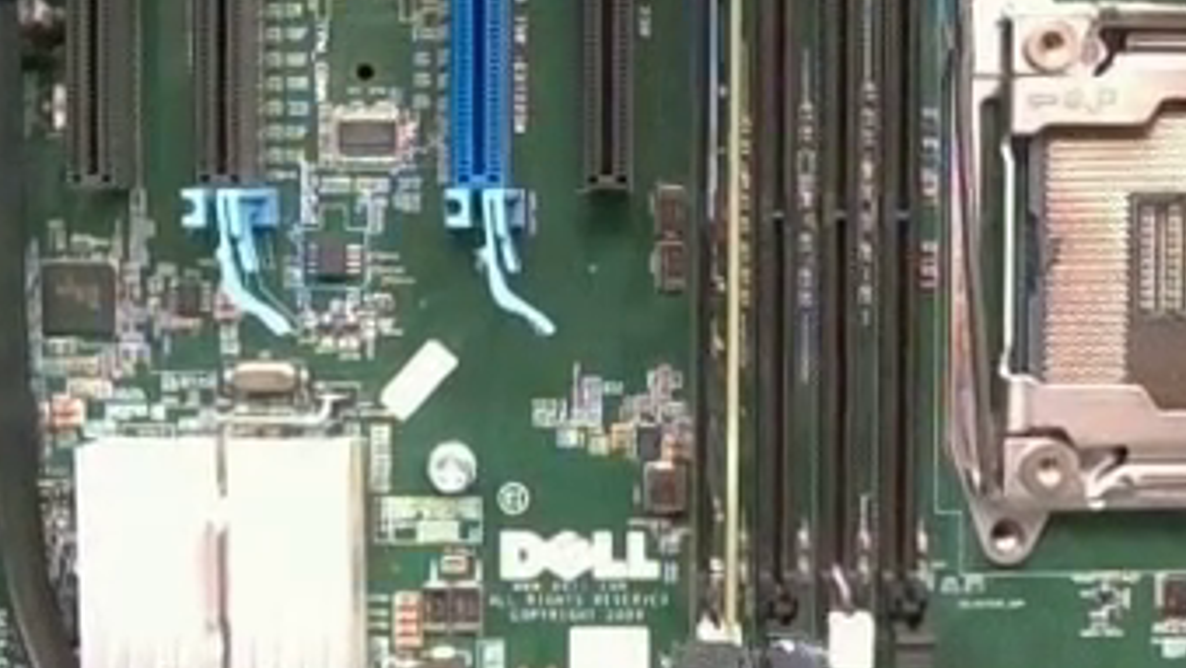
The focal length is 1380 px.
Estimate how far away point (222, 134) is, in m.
0.222
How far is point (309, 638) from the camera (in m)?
0.221
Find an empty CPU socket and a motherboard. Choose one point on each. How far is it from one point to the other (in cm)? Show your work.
Empty CPU socket: pixel (1170, 267), depth ~ 23.1 cm
Motherboard: pixel (404, 36), depth ~ 22.7 cm
Gap in the image plane ~ 13.3 cm
Depth gap = 23.1 - 22.7 = 0.4 cm
Straight-line distance = sqrt(gap in the image plane**2 + depth gap**2) = sqrt(13.3**2 + 0.4**2) = 13.3 cm
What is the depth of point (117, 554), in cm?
21.9
